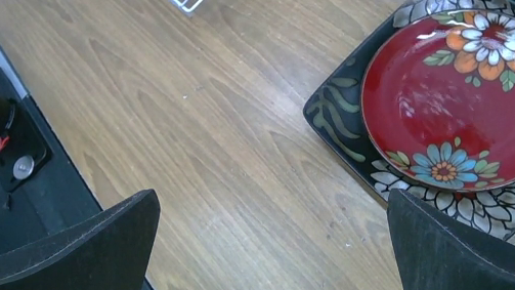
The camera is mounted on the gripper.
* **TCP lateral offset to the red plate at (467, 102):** 15.3cm to the right
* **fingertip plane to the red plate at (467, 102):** 15.4cm
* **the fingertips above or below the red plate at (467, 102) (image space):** below
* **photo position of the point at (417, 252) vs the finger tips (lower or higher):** lower
